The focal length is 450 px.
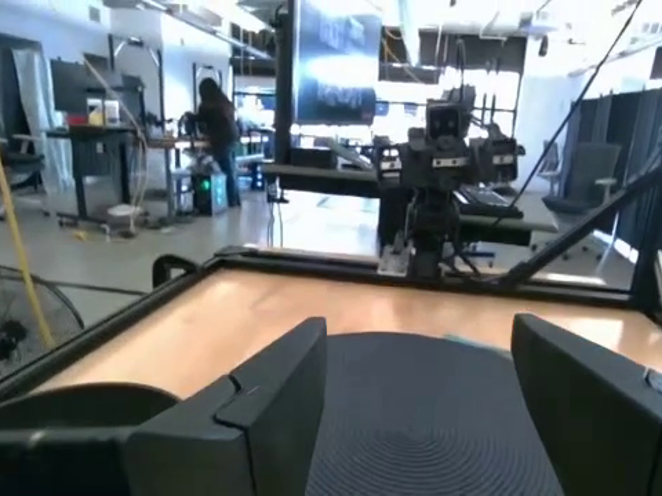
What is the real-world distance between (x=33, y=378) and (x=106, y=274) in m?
3.16

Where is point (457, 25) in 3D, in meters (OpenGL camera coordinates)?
(1.328, 2.337, -4.569)

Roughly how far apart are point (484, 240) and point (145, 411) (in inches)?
35.82

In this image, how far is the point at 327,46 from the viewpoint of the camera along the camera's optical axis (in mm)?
1251

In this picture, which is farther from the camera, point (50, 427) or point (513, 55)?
point (513, 55)

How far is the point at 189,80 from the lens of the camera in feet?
18.19

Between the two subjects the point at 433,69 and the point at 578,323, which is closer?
the point at 578,323

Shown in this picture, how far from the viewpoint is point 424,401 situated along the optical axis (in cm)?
42.6

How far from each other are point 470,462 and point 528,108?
16.696 feet

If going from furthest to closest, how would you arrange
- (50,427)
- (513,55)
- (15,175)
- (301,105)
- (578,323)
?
1. (15,175)
2. (513,55)
3. (301,105)
4. (578,323)
5. (50,427)

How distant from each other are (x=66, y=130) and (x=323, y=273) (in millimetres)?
4278

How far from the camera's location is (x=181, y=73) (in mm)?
5495

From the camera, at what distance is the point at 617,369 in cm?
6.9

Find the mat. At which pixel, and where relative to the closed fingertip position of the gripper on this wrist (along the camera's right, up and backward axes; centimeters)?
(411,412), offset (5.5, -13.4, -30.1)

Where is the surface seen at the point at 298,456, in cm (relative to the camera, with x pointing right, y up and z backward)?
(-0.6, -3.8, -8.2)

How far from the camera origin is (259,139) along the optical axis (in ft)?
18.62

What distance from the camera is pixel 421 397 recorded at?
1.423 ft

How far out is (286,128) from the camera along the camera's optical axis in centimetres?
118.7
